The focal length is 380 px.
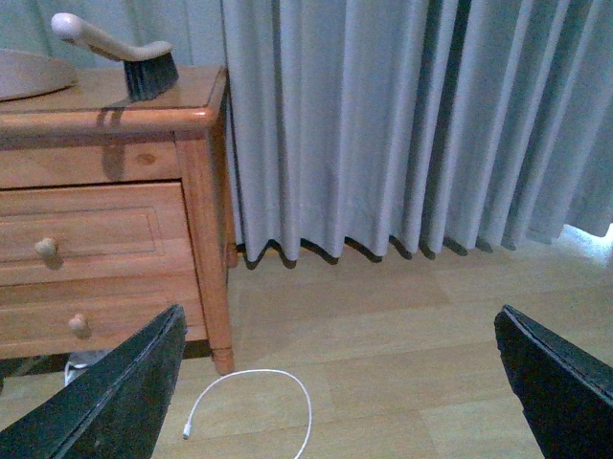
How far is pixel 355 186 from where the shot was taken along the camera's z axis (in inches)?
36.21

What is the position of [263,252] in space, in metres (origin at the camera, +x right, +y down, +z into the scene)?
(-0.126, 0.055, 1.133)

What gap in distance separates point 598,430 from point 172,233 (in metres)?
0.520

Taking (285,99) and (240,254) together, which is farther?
(240,254)

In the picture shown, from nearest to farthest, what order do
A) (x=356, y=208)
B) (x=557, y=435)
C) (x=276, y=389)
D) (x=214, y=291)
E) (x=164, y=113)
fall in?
1. (x=557, y=435)
2. (x=164, y=113)
3. (x=214, y=291)
4. (x=276, y=389)
5. (x=356, y=208)

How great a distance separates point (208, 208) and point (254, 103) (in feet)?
1.208

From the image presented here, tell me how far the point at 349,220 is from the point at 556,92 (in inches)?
21.24

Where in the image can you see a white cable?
(309,411)

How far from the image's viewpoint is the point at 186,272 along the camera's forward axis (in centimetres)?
56.4

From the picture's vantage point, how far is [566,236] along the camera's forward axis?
1.180m

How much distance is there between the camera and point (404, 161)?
886 millimetres

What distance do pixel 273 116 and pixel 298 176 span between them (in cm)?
14.2

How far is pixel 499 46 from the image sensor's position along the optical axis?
76.8 cm

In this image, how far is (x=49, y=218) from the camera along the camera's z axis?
1.634ft

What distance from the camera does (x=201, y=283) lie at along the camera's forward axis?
22.64 inches

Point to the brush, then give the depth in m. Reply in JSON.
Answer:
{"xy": [129, 59], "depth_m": 0.468}

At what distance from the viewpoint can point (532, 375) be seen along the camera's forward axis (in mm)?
86

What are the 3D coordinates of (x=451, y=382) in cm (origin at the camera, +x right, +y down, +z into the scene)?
(28.6, 29.4, 74.7)

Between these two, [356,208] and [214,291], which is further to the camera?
[356,208]
